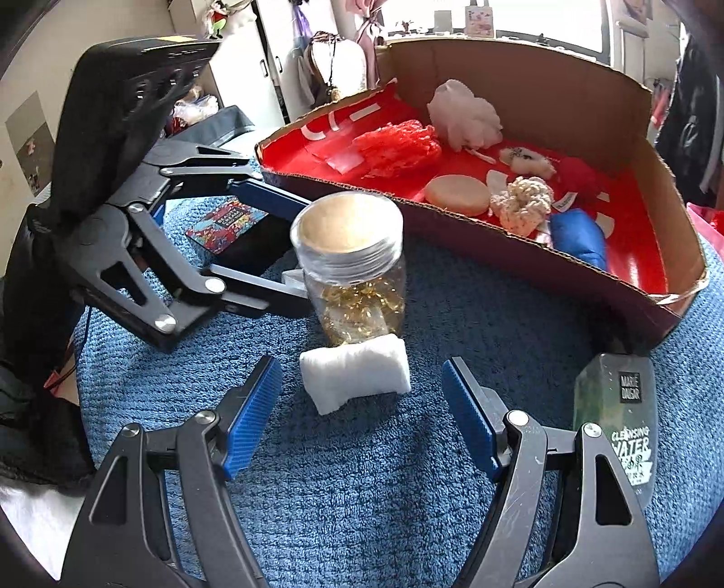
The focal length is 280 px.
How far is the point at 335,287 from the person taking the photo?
3.95 inches

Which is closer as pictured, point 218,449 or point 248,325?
point 218,449

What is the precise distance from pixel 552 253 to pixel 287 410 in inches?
6.12

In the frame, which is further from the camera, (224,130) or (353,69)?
(353,69)

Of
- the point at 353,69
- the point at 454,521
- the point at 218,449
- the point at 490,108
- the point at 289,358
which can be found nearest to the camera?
the point at 218,449

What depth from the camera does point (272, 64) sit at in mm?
1228

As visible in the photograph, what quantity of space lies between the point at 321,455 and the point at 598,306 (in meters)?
0.16

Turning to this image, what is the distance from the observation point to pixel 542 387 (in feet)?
0.38

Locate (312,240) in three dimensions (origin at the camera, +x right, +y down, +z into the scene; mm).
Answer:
(-16, -17, 95)

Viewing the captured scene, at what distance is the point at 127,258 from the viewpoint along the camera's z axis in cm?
8.5

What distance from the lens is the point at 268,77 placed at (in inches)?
50.79

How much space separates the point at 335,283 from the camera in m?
0.10

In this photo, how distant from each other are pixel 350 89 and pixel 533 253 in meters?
1.90

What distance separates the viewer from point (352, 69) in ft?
4.73

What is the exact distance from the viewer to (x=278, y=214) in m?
0.18

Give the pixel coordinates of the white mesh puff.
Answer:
[466, 115]

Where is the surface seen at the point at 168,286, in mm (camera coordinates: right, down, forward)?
(-80, -1, 98)

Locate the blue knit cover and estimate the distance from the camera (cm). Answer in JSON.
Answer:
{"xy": [362, 497], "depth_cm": 9.9}

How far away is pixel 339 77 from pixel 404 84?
4.944 feet
